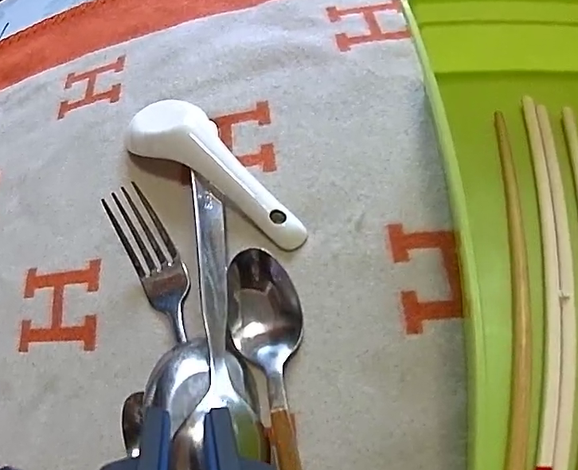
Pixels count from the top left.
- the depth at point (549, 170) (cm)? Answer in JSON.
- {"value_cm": 18.2}
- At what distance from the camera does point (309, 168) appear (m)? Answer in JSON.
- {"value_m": 0.214}
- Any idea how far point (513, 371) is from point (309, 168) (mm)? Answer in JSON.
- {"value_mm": 119}
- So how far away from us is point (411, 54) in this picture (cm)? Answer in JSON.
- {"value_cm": 23.5}
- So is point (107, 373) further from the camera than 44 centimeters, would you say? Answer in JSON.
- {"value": false}
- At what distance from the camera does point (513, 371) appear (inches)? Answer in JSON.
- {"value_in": 6.0}
